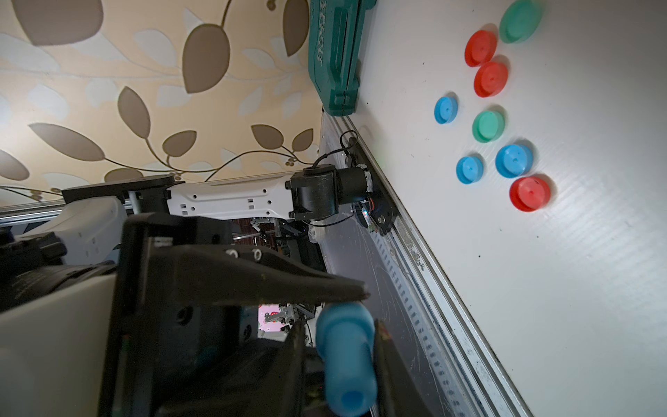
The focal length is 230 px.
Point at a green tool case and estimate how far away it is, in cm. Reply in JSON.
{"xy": [337, 16], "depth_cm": 36.1}
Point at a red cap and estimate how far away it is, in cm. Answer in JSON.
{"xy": [492, 74], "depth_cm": 19.4}
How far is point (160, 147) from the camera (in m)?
0.593
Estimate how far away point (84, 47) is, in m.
0.423
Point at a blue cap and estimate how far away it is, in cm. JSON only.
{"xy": [512, 158], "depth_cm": 19.0}
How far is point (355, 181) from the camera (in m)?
0.396
